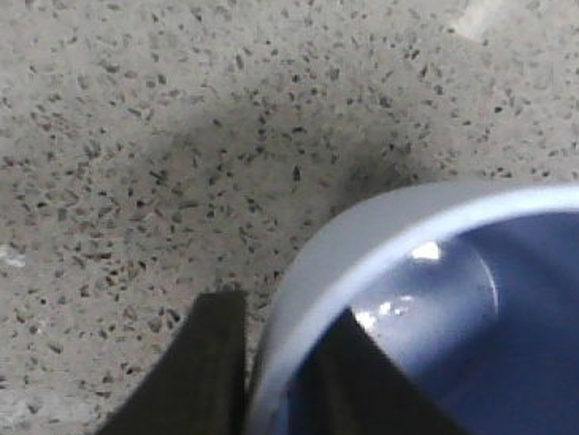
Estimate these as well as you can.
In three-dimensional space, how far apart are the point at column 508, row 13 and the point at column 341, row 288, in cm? Approximately 13.1 centimetres
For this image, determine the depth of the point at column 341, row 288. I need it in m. Approximately 0.098 metres
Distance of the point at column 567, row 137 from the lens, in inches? Approximately 8.0 inches
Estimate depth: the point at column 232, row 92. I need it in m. Approximately 0.192 metres
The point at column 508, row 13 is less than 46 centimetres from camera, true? Yes
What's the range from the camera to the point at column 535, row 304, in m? Approximately 0.171 metres
